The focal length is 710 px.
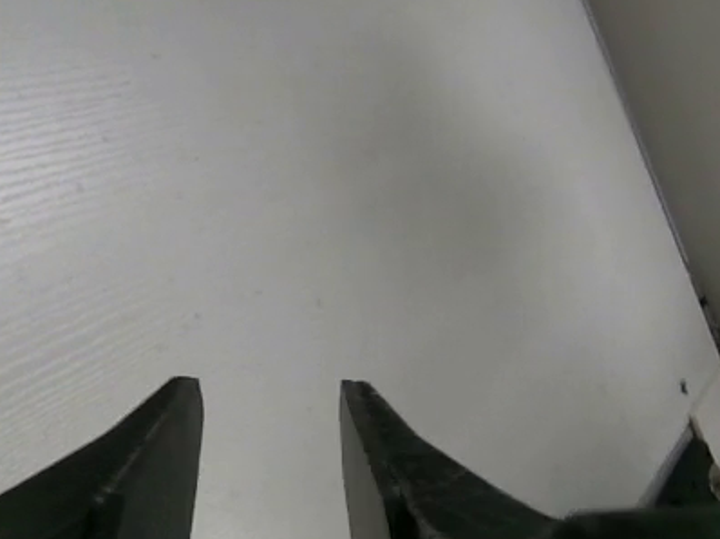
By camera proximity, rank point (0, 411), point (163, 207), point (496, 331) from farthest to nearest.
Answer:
point (496, 331)
point (163, 207)
point (0, 411)

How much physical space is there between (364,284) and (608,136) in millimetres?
354

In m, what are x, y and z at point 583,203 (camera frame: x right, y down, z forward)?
(0.169, -0.049, 0.558)

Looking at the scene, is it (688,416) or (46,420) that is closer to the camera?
(46,420)

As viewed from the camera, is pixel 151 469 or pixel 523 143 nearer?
pixel 151 469

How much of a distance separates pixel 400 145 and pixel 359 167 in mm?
42

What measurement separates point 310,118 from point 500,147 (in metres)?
0.174

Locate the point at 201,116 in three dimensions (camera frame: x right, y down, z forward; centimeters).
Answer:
(-7.0, -6.7, 31.3)

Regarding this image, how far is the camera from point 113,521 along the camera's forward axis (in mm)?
77

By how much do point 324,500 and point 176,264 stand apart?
0.401ft

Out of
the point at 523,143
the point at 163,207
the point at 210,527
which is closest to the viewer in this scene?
the point at 210,527

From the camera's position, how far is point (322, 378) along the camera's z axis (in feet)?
1.068

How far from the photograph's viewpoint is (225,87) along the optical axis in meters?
0.328

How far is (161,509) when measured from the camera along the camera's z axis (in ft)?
0.343

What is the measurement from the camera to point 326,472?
0.313m

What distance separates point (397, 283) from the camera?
380 millimetres

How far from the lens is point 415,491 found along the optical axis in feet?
0.277

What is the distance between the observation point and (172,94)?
306mm

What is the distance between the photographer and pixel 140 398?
0.258m

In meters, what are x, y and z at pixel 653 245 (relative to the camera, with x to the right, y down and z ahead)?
(0.252, -0.020, 0.634)

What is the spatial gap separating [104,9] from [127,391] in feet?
0.520

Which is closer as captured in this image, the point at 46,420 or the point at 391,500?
the point at 391,500
